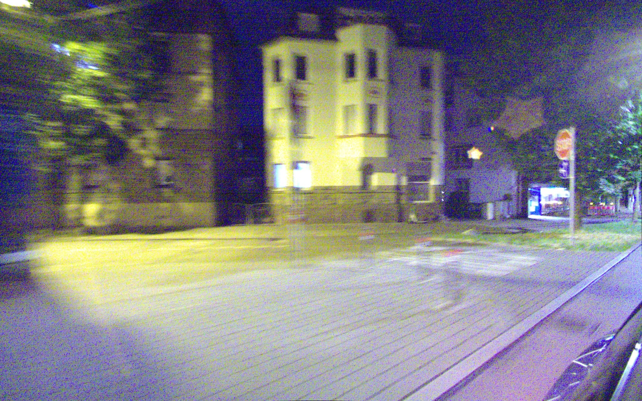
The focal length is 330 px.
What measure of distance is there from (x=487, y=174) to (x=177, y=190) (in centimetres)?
2326

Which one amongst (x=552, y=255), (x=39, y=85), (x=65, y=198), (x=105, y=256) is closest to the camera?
(x=39, y=85)

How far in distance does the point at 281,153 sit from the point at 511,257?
43.7ft

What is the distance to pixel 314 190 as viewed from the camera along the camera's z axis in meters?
19.1

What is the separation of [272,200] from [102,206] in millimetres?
9196

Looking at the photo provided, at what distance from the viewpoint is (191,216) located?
1844cm

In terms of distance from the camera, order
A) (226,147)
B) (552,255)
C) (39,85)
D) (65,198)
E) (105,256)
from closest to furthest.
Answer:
1. (39,85)
2. (552,255)
3. (105,256)
4. (65,198)
5. (226,147)

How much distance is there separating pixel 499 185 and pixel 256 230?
66.2ft

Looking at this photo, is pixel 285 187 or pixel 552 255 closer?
pixel 552 255

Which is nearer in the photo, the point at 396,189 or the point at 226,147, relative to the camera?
the point at 396,189

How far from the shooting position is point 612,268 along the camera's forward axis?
7.14 metres

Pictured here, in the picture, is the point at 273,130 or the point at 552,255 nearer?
the point at 552,255

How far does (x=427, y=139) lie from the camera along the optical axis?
67.0 feet

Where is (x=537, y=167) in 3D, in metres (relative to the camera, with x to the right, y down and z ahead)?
(9.57, -1.21, 14.40)

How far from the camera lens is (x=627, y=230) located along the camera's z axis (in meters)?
14.5

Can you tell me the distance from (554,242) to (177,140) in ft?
57.8

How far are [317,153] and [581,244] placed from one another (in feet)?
41.7

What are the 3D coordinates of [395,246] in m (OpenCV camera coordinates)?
(2.64, 1.61, 11.15)

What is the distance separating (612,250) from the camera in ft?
30.6

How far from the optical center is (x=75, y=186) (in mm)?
18050

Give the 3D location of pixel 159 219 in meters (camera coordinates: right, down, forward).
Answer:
(-8.69, 1.20, 18.33)

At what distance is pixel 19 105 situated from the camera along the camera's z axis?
1575cm

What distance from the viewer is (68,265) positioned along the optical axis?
7.86 meters
